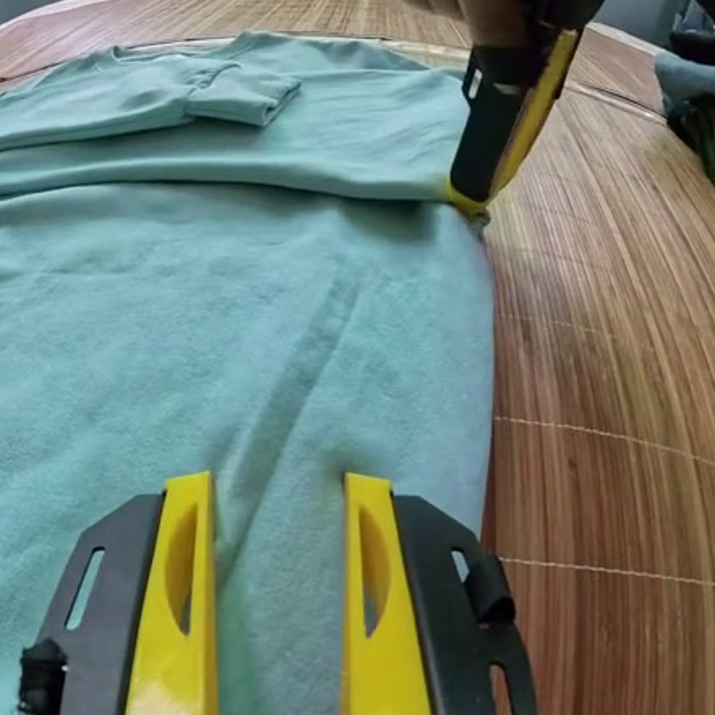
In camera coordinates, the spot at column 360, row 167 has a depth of 11 inches.
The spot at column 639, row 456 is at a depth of 8 inches.
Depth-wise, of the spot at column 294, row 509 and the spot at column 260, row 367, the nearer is the spot at column 294, row 509.
